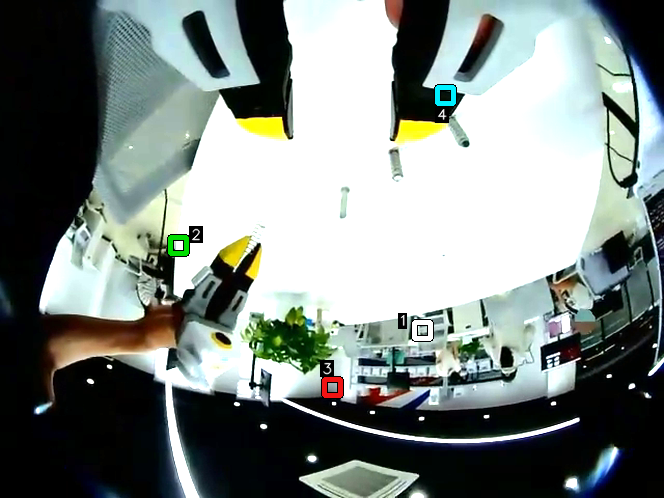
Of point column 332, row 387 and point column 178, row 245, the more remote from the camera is point column 332, row 387.
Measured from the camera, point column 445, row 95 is 6.2 centimeters away.
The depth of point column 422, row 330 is 277.0 centimeters.
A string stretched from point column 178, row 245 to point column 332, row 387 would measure 762.2 centimeters.
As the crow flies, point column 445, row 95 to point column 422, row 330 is 325.1 centimeters.
